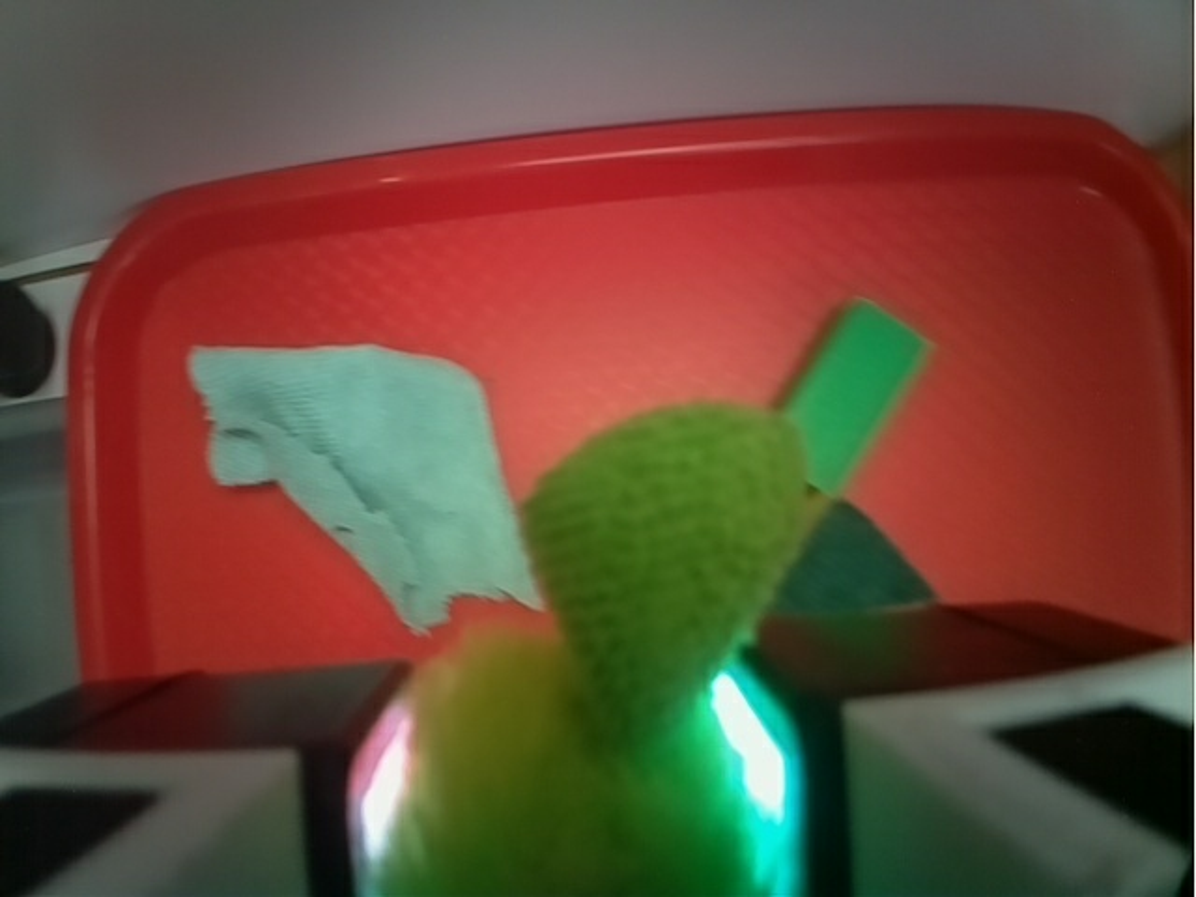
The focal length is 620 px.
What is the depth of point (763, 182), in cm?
20.4
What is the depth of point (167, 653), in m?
0.200
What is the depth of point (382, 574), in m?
0.199
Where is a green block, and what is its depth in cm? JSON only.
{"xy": [869, 359], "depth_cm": 19.0}
